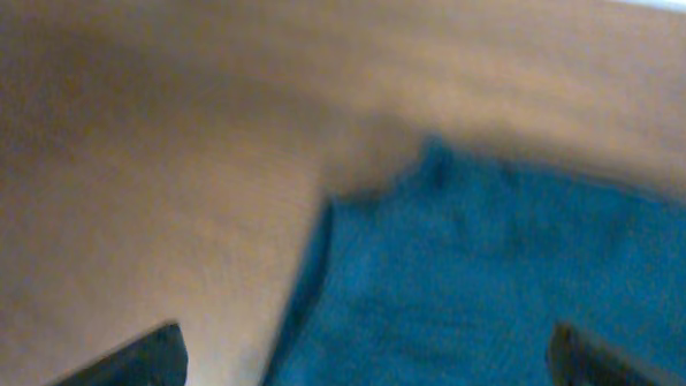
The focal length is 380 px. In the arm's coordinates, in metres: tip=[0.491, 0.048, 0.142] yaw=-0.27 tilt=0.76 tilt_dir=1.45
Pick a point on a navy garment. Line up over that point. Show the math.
Navy garment: pixel (497, 249)
Going straight down, the gripper lands at: (400, 329)
Error right in the picture ≈ 0.064 m
Error up in the picture ≈ 0.050 m
Picture right, in the arm's axes = (cos(yaw), sin(yaw)) = (cos(-0.27), sin(-0.27)) = (0.964, -0.267)
Picture up, in the arm's axes = (-sin(yaw), cos(yaw)) = (0.267, 0.964)
Move = error right × picture right + error up × picture up = 0.064 × (0.964, -0.267) + 0.050 × (0.267, 0.964) = (0.075, 0.031) m
Target = tip + move = (0.491, 0.048) + (0.075, 0.031) = (0.566, 0.079) m
Distance to move = √(0.075² + 0.031²) = 0.081 m
Lined up already (within 0.02 m)? 0.081 ≥ 0.02, so no
